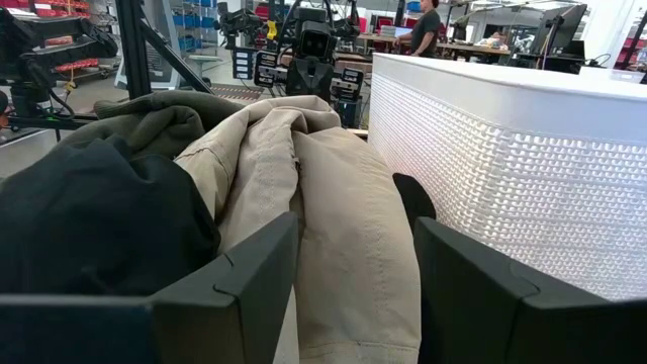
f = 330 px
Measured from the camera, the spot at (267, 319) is 3.0 inches away.
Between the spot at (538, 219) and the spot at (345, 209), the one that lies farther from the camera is the spot at (538, 219).
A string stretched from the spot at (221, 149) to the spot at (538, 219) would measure 7.0 inches.
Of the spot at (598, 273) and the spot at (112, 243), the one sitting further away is the spot at (598, 273).
